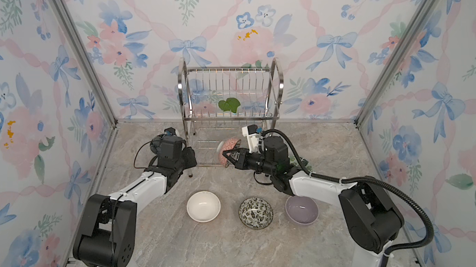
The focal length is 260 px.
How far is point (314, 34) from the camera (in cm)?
94.9
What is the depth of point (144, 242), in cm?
87.2
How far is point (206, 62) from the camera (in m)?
1.04
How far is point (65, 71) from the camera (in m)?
0.91
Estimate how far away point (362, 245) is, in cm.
53.0
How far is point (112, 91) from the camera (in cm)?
113.6
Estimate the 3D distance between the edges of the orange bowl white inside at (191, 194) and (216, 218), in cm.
12.1
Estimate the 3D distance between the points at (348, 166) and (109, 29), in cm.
106.8
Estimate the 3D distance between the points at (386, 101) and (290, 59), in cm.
45.3
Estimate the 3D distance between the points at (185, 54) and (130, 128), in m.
0.44
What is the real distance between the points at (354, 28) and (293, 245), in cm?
79.7
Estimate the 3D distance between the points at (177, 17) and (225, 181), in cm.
62.7
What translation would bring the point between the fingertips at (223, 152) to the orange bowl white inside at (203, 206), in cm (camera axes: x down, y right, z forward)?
19.7, -7.2, 4.5
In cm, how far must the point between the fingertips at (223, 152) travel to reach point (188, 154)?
12.4
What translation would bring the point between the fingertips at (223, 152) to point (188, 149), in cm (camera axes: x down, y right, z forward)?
-1.1, -11.8, -3.9
